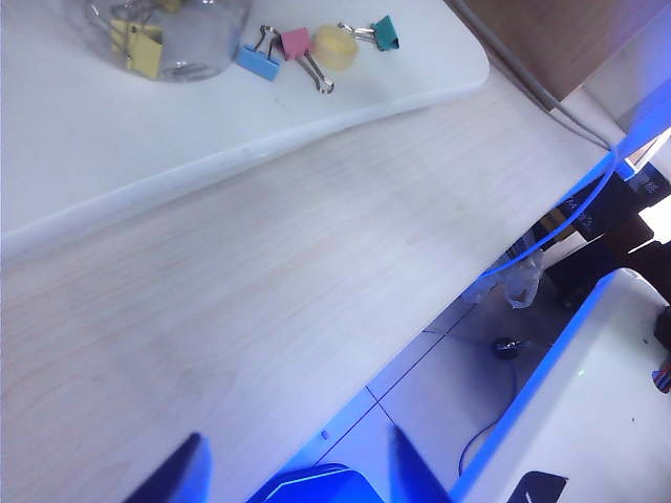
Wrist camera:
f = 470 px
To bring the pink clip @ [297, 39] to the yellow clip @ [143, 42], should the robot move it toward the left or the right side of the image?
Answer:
Left.
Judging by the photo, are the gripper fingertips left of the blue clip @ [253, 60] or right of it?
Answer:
Right.
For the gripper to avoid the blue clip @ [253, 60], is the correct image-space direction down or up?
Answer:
Down.
